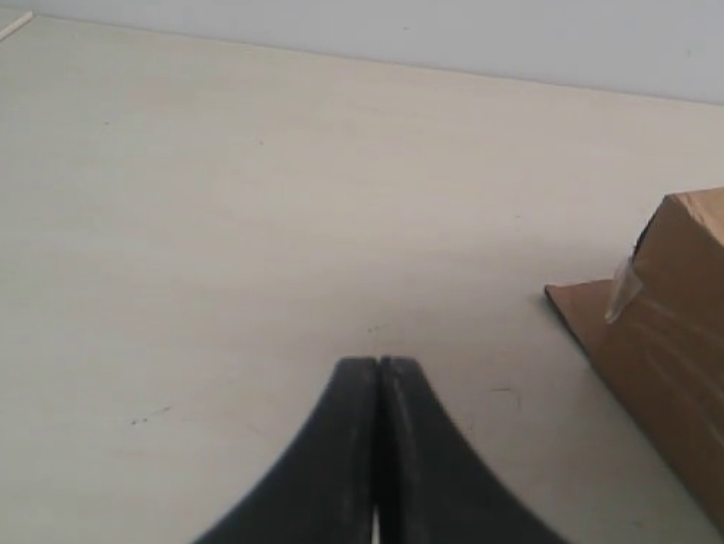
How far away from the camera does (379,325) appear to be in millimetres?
371

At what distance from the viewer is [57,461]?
0.975ft

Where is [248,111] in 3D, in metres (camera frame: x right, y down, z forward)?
(-0.086, -0.122, 0.538)

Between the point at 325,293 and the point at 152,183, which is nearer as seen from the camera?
the point at 325,293

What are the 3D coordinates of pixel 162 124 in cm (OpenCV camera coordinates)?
(-14.2, -10.5, 51.0)

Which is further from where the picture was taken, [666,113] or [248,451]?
[666,113]

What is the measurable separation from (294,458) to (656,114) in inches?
23.67

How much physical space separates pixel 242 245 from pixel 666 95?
0.434 meters

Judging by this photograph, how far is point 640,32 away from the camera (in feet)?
1.959

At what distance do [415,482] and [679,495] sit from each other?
27.2 centimetres

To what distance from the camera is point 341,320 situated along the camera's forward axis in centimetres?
37.3

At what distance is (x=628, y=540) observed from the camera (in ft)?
0.958

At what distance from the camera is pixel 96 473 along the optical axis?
0.967ft

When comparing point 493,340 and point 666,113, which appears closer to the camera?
point 493,340

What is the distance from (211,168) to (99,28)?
9.90 inches

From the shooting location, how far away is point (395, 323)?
1.228 ft

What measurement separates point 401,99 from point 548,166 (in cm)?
13.7

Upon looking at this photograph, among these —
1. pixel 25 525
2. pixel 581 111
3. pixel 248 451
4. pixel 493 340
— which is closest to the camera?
pixel 25 525

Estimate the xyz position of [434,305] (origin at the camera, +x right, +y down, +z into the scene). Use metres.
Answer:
(0.039, 0.018, 0.388)

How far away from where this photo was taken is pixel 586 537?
29.2 cm

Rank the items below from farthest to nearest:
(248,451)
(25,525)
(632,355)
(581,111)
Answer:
(581,111), (632,355), (248,451), (25,525)

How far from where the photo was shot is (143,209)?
431 mm

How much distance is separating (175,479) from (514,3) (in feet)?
1.542
